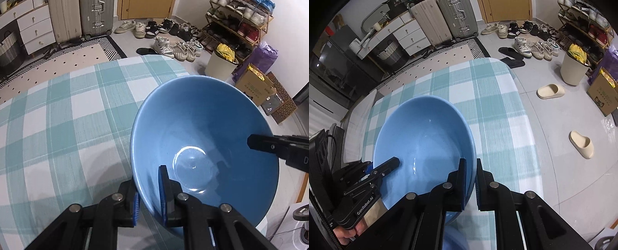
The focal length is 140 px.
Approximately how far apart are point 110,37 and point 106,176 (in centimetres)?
153.8

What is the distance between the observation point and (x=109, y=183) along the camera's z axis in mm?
229

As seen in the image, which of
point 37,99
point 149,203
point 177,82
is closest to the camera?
point 149,203

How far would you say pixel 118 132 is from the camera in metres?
0.283

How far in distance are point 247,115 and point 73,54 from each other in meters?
1.425

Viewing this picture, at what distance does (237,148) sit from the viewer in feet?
0.557

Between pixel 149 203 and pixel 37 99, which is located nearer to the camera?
pixel 149 203

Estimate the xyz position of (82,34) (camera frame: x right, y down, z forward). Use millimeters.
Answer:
(-765, -1004, 1141)

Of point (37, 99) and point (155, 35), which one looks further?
point (155, 35)

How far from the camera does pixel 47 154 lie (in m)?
0.227

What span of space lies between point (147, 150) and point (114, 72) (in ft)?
1.015

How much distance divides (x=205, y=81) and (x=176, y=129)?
0.072 metres

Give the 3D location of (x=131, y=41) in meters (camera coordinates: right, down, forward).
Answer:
(-0.230, -0.873, 1.266)

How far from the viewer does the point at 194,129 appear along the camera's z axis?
7.54 inches

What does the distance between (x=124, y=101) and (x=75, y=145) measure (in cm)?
15.0

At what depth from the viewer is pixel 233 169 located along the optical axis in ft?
0.553

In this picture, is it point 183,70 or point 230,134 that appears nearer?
point 230,134

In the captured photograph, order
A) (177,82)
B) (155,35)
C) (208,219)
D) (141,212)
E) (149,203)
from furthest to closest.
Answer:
(155,35), (141,212), (177,82), (149,203), (208,219)

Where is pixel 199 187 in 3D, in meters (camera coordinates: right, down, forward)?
(0.063, 0.085, 0.173)

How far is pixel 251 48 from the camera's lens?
3.408 ft

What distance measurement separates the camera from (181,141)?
0.621 ft

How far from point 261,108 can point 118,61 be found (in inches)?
57.16

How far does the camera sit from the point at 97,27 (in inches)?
44.59
